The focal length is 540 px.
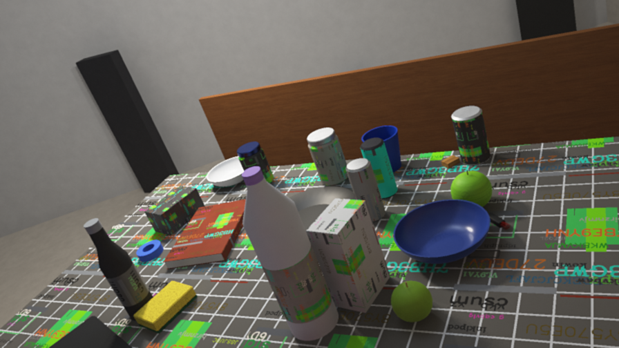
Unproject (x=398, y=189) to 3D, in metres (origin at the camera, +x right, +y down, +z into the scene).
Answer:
(0.206, 0.036, 1.252)

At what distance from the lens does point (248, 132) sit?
1951 millimetres

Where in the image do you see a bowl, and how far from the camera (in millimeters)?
[226, 172], 1635 millimeters

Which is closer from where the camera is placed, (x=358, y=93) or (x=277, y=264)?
(x=277, y=264)

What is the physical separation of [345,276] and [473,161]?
489 mm

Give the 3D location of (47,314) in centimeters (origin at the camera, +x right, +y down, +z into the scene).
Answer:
(-61.2, 32.8, 127.1)

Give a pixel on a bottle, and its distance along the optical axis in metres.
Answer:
(287, 258), 0.843 metres

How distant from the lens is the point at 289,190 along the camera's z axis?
1.424 meters

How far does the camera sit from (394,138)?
50.72 inches

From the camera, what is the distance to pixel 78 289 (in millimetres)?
1327

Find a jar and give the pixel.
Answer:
[255, 158]

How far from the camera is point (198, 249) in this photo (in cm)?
126.2

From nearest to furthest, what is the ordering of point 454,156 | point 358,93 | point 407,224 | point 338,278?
1. point 338,278
2. point 407,224
3. point 454,156
4. point 358,93

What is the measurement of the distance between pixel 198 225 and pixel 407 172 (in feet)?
1.757

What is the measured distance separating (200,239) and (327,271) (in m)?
0.474

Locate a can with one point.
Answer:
[471,135]

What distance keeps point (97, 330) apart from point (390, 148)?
2.489ft

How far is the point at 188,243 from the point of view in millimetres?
1303

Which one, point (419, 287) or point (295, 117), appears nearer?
point (419, 287)

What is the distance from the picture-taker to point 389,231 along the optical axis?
111.9 centimetres

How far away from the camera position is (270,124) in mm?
1892
